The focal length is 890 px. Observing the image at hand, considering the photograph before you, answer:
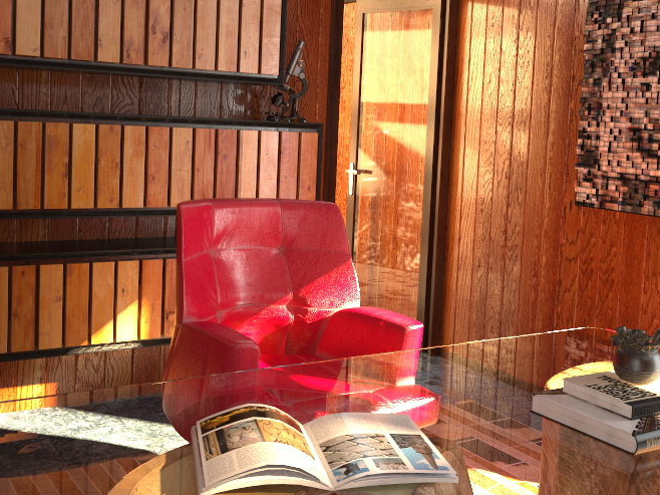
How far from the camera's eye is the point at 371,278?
502cm

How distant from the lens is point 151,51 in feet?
11.1

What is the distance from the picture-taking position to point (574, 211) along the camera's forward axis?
3826mm

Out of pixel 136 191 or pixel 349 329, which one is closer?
pixel 349 329

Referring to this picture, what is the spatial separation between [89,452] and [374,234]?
3482mm

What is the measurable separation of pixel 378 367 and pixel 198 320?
677 millimetres

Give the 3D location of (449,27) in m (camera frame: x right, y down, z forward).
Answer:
(0.61, -1.12, 4.43)

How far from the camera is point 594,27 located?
11.8 ft

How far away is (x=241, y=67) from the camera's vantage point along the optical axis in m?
3.57

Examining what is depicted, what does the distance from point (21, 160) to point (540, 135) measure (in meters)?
2.20

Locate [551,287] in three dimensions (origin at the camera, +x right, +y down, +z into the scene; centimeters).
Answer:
(100, 18, 397)

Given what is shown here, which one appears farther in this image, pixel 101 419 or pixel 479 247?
pixel 479 247

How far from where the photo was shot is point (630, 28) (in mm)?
3419

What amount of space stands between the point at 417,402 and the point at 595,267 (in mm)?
2069

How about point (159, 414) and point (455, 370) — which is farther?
point (455, 370)

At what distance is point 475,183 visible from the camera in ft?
14.4

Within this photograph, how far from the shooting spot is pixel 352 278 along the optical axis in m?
2.85

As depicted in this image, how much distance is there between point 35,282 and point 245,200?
93 centimetres

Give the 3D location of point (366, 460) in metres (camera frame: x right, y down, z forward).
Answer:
(0.06, 0.36, 1.52)

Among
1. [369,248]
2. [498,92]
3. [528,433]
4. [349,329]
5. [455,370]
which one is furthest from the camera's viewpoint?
[369,248]

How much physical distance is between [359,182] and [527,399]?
3.18m

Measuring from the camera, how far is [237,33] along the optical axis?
354 centimetres

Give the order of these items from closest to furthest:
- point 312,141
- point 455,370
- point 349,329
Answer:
point 455,370 < point 349,329 < point 312,141
